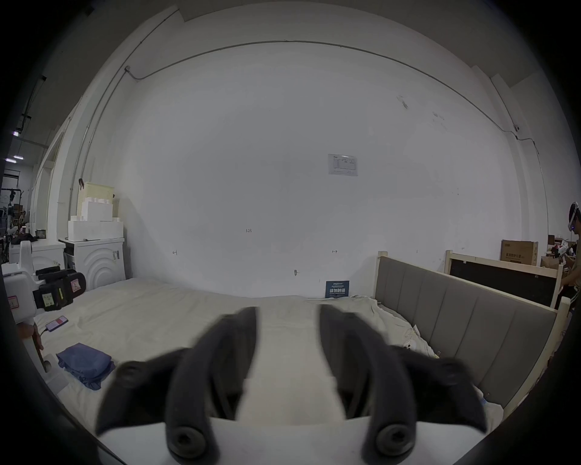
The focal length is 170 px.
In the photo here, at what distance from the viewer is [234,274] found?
1.18m

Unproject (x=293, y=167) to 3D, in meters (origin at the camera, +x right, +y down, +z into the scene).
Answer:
(0.020, -0.466, 1.171)

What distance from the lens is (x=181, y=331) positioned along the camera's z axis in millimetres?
575

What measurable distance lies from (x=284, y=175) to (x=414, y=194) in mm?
1072

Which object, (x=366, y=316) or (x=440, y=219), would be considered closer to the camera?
(x=366, y=316)

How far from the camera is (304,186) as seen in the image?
3.854ft

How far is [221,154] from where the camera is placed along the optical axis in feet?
3.82

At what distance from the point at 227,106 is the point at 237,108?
0.11 metres

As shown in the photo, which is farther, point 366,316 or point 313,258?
point 313,258

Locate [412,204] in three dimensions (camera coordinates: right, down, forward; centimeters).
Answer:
(100.1, -23.5, 117.1)

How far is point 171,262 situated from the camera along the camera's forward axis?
1.19m

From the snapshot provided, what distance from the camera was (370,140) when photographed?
1.17 metres

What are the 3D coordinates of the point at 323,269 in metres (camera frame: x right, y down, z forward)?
(0.231, 0.257, 1.183)

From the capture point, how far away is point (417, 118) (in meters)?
1.15

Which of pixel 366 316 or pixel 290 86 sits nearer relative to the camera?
pixel 366 316

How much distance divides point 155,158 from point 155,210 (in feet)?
1.64

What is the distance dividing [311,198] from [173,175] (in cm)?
114.5

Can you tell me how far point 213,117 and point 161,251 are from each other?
1.22 meters

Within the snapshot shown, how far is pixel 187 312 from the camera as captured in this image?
29.92 inches

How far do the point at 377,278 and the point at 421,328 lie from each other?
0.56 m

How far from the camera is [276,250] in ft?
3.88
